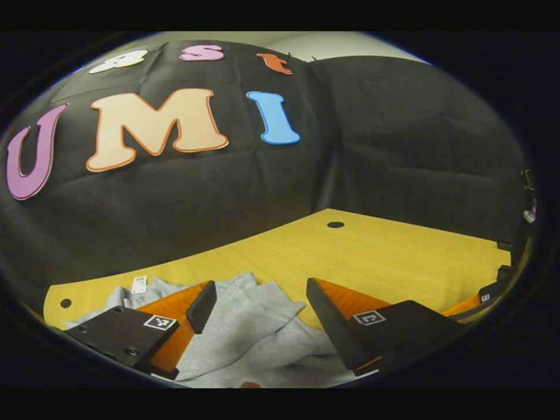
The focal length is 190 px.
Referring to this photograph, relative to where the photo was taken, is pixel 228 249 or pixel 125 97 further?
pixel 228 249

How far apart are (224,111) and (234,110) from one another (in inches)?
1.39

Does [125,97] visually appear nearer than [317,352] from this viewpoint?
No

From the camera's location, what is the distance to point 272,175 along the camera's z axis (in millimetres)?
593

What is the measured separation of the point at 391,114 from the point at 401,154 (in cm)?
19.4

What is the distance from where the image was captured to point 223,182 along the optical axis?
19.85 inches

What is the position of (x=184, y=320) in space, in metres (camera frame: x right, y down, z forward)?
(-0.049, 0.068, 0.074)

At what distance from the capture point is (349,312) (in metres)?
0.083

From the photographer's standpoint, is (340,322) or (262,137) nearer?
(340,322)

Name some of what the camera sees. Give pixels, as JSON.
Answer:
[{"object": "tabletop", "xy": [381, 257]}, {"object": "small white tag", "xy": [139, 284]}]

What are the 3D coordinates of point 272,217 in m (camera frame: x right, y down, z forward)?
(-0.026, 0.028, 0.628)

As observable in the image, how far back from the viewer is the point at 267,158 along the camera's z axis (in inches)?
22.10

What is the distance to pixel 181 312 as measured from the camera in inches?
3.13

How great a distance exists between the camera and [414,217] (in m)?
0.604

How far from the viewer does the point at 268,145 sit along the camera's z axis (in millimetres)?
557

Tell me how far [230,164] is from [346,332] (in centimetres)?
51.4

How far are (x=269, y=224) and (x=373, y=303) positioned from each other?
1.785ft

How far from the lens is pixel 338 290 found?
11.3 centimetres
